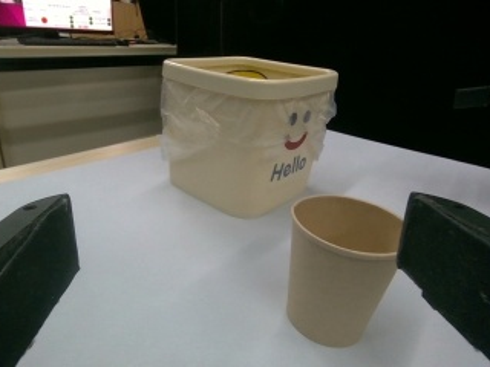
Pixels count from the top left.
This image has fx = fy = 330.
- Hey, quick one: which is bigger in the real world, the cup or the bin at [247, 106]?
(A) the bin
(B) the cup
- (A)
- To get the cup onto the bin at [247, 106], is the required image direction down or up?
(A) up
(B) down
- (A)
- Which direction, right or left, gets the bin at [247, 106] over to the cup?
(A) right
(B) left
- (A)
